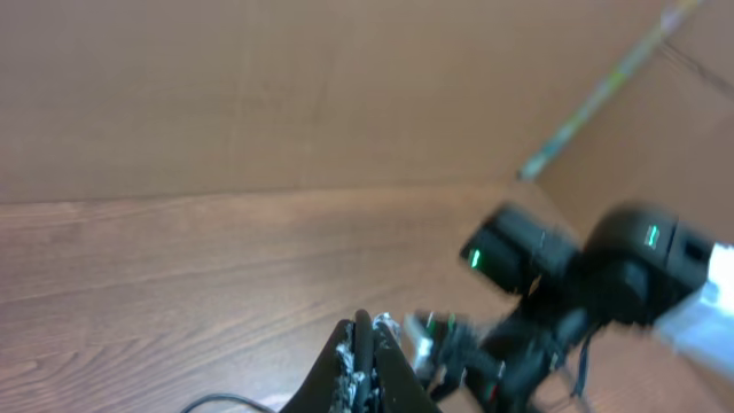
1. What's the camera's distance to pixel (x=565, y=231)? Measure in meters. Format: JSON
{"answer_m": 1.015}
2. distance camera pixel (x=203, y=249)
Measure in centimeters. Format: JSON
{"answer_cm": 61.4}
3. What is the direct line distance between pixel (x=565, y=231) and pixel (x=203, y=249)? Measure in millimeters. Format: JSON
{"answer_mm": 907}
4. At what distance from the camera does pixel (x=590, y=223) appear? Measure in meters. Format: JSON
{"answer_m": 0.995}
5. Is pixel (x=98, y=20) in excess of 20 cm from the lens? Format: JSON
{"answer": true}
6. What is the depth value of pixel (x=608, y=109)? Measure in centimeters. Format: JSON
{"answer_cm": 93.5}
